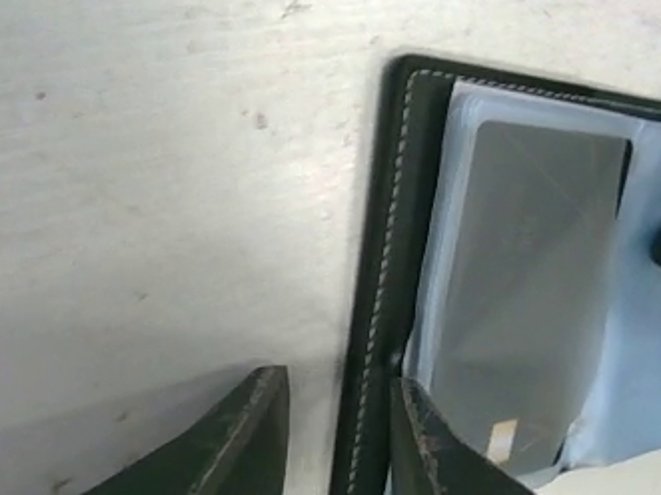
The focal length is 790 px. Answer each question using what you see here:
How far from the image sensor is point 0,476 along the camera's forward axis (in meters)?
0.124

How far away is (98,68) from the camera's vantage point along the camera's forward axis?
0.394 feet

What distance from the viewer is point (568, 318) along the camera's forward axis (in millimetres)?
186

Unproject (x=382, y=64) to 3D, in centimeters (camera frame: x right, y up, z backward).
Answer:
(1.0, 3.4, -15.1)

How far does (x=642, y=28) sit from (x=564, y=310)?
73mm

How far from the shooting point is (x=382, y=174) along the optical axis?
0.153 metres

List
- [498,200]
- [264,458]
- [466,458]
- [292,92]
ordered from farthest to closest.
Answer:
[498,200] → [292,92] → [264,458] → [466,458]

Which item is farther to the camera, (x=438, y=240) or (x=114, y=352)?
(x=438, y=240)

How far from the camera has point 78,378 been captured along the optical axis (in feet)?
0.421

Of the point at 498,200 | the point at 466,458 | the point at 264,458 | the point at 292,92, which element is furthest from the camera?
the point at 498,200

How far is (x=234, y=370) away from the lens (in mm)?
146

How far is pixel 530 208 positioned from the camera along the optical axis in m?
0.168

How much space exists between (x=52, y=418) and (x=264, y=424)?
3.5cm

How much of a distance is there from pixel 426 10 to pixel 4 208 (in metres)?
0.086

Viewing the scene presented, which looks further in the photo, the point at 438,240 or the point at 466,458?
the point at 438,240

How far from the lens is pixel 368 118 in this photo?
0.152 m

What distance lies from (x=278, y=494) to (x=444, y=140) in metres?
0.074

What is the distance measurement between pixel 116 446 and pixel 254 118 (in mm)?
61

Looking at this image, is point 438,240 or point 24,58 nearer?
point 24,58

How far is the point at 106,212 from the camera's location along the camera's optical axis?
125 mm

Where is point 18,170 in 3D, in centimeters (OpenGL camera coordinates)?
(-4.5, 1.1, -11.6)

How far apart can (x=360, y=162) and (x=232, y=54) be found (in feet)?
0.110

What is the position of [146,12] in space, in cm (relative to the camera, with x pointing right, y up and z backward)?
(-2.8, 3.5, -12.3)
